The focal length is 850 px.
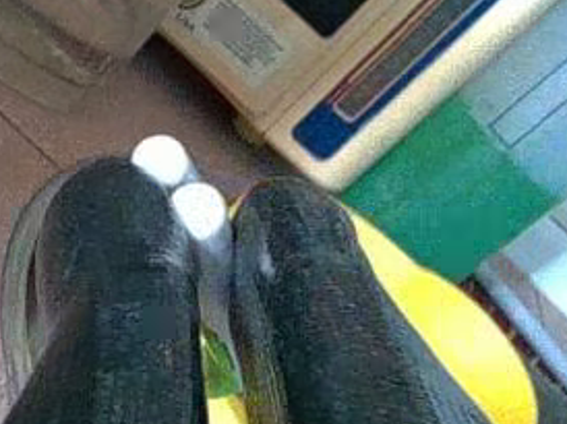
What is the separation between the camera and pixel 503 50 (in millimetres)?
307

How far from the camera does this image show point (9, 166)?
238 millimetres

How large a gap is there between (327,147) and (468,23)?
0.221 feet

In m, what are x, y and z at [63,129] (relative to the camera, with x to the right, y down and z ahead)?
(-0.073, -0.027, 0.271)

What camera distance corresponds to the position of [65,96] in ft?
0.901

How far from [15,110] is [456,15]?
0.153 m

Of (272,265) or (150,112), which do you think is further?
(150,112)

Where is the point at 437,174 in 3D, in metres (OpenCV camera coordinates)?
(0.056, -0.014, 0.322)

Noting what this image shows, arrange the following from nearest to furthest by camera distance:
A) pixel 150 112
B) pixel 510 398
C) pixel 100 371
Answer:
1. pixel 100 371
2. pixel 510 398
3. pixel 150 112

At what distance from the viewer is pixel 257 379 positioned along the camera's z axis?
7.7cm

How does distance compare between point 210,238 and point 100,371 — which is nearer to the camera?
point 100,371

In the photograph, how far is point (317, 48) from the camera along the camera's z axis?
0.310 m

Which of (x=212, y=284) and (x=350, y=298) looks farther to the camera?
(x=212, y=284)

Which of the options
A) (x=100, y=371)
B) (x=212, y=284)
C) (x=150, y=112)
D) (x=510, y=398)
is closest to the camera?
(x=100, y=371)

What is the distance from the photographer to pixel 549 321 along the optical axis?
20.74 inches

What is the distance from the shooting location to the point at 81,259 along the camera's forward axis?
0.080 metres

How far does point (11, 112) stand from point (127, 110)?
5.7 cm

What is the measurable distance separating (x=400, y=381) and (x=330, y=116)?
25.8 cm

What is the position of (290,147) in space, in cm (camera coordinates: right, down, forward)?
(0.2, -2.5, 32.9)

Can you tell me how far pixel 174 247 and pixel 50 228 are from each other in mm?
16

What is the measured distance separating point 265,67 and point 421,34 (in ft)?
0.185

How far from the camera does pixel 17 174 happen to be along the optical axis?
0.779 ft

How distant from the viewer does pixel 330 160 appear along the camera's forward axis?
0.329 meters
